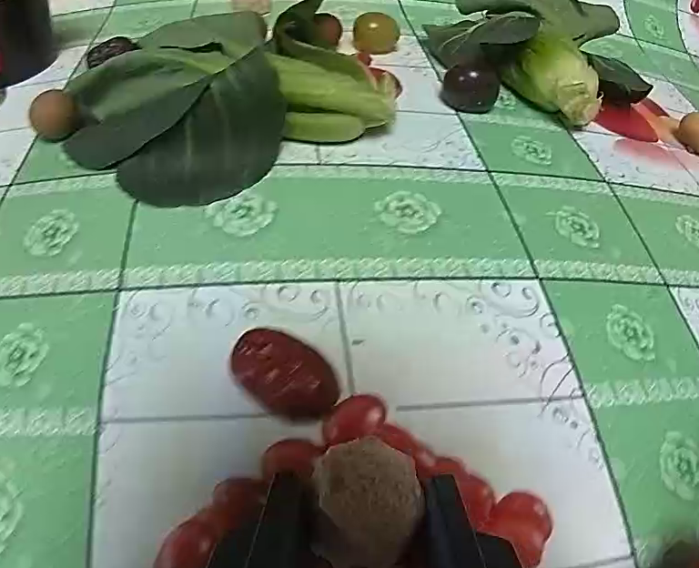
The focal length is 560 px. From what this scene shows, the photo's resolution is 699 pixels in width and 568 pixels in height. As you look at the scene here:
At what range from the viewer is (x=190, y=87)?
194mm

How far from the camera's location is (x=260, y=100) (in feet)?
0.638

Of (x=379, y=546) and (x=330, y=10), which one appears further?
(x=330, y=10)

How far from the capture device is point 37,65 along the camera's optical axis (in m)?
0.264

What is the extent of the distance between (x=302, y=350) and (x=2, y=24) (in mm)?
250

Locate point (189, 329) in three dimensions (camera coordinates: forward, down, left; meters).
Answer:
(0.157, 0.012, 0.046)

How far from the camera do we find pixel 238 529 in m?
0.096

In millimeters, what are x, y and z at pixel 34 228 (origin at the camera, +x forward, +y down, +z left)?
(180, -23, 113)

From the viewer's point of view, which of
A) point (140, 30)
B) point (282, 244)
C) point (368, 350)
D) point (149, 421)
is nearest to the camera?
point (149, 421)

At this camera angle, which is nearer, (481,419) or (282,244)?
(481,419)

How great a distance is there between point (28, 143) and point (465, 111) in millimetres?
202

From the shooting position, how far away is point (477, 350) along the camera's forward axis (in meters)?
0.160

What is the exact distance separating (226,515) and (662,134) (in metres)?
0.300

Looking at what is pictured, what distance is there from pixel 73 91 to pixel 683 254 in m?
0.265

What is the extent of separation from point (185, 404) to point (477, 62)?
20.6cm

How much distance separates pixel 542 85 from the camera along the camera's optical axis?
0.254m

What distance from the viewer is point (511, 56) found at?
0.260 metres

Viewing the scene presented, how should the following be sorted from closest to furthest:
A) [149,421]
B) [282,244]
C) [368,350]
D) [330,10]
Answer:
[149,421]
[368,350]
[282,244]
[330,10]

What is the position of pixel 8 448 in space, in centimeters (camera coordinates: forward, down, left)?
(12.5, 4.1, 9.2)

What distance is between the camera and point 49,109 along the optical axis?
0.207 meters

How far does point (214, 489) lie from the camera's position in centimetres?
12.6

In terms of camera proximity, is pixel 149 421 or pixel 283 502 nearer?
pixel 283 502
